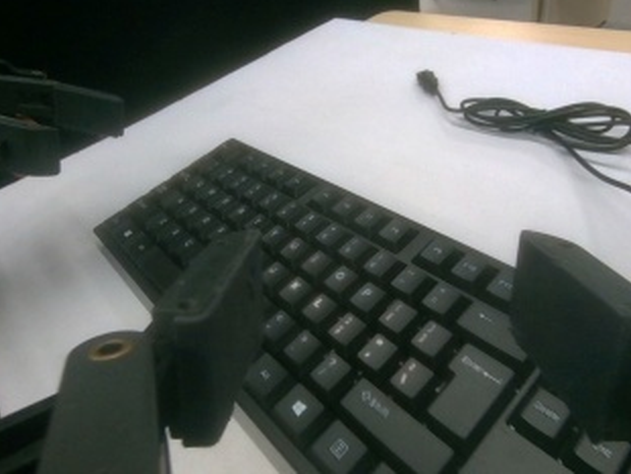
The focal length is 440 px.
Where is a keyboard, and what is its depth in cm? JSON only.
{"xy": [393, 387], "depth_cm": 17.5}
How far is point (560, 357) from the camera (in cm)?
8.3
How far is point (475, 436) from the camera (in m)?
0.156
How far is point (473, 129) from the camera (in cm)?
33.7
